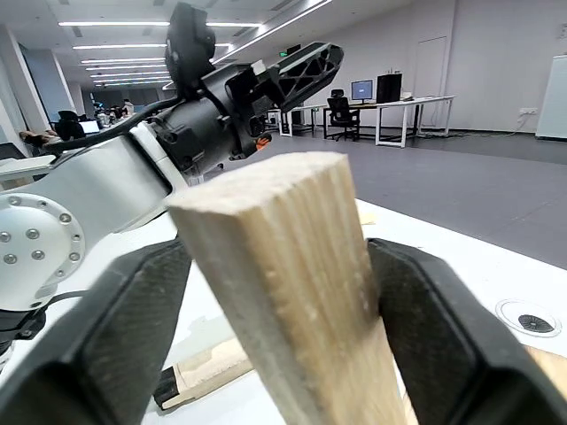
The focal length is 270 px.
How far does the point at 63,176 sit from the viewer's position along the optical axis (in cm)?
16.6

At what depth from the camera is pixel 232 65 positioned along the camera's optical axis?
18.3 cm

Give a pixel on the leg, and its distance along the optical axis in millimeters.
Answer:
(283, 292), 58 millimeters

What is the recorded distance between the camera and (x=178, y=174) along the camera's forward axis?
0.616ft

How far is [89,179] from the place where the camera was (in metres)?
0.169

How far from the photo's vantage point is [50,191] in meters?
0.165

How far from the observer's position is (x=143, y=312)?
64 millimetres

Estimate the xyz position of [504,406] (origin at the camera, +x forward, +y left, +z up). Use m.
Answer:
(0.045, -0.038, -0.031)

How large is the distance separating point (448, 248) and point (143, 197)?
1.315ft

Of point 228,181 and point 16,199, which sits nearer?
point 228,181

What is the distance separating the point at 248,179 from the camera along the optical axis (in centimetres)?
6.7

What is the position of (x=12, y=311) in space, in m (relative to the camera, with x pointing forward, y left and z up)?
(0.178, 0.181, -0.056)

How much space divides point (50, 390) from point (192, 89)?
0.187 m

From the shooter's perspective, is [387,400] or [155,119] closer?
[387,400]

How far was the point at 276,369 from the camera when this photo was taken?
7.3 cm

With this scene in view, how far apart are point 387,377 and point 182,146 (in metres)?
0.172

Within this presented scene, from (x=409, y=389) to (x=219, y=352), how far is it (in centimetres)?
23.6

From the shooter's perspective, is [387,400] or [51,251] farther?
[51,251]
